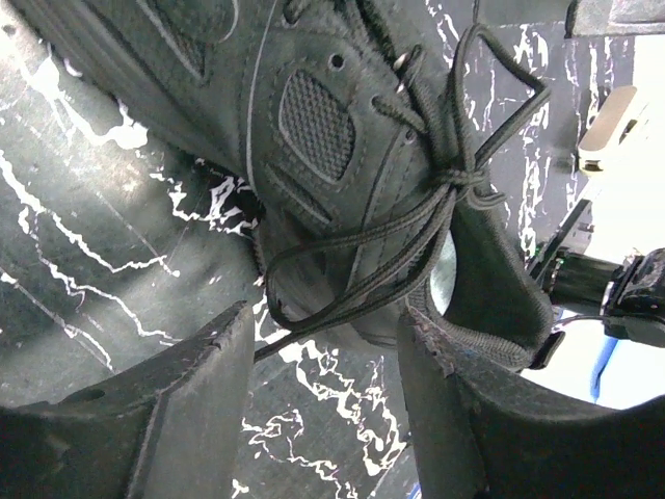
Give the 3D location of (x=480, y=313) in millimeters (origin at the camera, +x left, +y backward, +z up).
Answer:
(-68, -208, -30)

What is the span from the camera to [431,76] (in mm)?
128

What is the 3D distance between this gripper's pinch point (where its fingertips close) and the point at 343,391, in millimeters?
158

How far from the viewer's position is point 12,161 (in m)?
0.140

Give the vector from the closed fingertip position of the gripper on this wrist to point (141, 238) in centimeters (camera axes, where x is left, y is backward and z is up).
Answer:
(7.2, -2.6, 2.3)

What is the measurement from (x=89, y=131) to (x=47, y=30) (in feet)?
0.107

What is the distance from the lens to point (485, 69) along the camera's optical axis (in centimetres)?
31.1

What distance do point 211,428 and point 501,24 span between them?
21.3cm

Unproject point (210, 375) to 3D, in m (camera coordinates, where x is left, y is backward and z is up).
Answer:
(0.024, -0.087, -0.025)

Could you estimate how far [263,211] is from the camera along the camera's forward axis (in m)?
0.211

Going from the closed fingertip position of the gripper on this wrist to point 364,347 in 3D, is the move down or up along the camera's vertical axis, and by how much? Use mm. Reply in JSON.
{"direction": "down", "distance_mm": 29}

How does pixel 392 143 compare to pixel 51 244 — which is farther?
pixel 51 244

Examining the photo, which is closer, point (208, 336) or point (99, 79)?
point (208, 336)

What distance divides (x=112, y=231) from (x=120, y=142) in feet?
0.107

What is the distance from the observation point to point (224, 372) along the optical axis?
0.098 metres

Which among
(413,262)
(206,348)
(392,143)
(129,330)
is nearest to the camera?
(206,348)

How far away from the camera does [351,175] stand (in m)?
0.131

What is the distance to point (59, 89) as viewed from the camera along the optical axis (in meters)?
0.144

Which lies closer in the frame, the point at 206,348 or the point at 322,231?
the point at 206,348

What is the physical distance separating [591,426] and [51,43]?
0.544 ft

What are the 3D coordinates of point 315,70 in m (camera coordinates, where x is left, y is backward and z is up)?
(0.004, -0.118, 0.047)

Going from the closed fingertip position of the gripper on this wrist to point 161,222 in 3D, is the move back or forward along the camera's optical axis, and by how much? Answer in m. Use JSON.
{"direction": "forward", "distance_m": 0.030}

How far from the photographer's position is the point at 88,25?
0.397ft

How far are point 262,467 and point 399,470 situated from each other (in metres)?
0.163

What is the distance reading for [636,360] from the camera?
33.44 inches

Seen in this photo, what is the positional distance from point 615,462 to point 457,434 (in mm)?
35

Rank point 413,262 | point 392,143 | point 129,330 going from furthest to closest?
1. point 129,330
2. point 413,262
3. point 392,143
